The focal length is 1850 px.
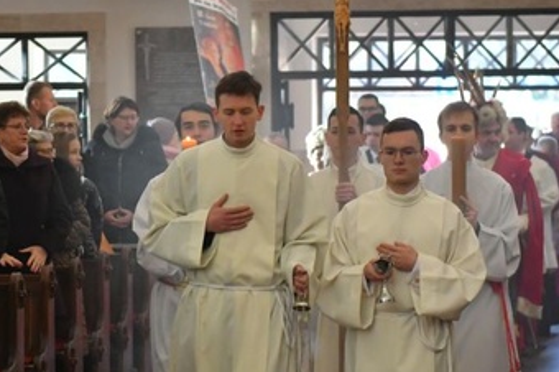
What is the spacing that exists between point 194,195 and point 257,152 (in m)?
0.31

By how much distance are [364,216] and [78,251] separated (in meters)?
3.46

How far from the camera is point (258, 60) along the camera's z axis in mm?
17861

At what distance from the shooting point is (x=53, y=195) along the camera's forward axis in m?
10.2

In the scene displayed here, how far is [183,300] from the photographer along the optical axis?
7515 millimetres

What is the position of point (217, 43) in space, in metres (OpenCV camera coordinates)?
(-0.43, -0.99, 12.89)

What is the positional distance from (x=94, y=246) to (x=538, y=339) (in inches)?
256

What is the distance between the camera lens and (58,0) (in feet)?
58.4

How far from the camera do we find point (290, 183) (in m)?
7.48

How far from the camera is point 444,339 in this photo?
7.48 m

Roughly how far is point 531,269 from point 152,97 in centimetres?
464

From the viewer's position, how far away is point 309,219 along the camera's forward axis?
747 cm

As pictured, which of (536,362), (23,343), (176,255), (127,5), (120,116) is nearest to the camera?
(176,255)

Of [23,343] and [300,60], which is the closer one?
[23,343]

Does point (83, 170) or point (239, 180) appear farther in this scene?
point (83, 170)

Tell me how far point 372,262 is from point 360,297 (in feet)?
0.49

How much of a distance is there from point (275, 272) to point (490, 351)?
2104 millimetres

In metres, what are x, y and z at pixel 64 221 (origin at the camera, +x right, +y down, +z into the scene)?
(-1.21, 0.20, 10.37)

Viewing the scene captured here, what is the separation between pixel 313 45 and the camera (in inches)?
725

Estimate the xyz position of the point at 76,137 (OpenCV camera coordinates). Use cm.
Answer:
(-125, -30, 1140)

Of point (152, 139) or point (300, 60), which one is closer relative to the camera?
point (152, 139)

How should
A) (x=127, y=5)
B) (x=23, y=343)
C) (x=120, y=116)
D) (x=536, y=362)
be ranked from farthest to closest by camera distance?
(x=127, y=5) → (x=536, y=362) → (x=120, y=116) → (x=23, y=343)

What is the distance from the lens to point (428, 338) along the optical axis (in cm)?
740
